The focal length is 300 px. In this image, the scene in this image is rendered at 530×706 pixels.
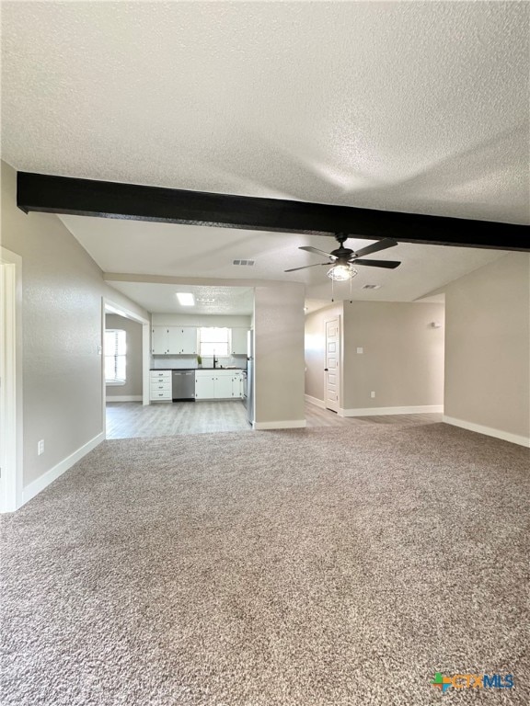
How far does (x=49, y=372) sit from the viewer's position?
9.57ft

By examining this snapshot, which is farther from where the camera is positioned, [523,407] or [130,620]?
[523,407]

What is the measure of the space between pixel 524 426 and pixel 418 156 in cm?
407

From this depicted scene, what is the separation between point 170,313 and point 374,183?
683cm

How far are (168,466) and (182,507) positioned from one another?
3.32 feet

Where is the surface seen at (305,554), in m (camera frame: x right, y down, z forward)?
(0.26, 1.26, 1.88)

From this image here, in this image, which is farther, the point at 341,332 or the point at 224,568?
the point at 341,332

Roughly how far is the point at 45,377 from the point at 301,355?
11.8ft

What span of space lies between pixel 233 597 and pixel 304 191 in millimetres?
2963

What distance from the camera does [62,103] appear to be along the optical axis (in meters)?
1.72

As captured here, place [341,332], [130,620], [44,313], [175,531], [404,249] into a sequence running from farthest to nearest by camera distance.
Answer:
[341,332]
[404,249]
[44,313]
[175,531]
[130,620]

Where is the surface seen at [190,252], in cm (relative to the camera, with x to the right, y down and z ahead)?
(-98, -134, 397)

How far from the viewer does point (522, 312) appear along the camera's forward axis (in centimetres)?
428

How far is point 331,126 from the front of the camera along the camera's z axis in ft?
6.12

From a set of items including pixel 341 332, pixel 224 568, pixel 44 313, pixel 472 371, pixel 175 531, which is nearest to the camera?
pixel 224 568

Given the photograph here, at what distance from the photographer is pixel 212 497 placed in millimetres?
2643

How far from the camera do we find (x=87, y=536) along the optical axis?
2.08m

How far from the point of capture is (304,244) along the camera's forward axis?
3871 mm

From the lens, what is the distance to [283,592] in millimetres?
1580

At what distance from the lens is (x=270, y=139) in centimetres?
200

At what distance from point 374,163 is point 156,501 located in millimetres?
3229

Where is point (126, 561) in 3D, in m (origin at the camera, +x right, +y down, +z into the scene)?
(-0.84, 1.26, 1.82)

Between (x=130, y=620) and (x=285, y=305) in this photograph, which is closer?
(x=130, y=620)
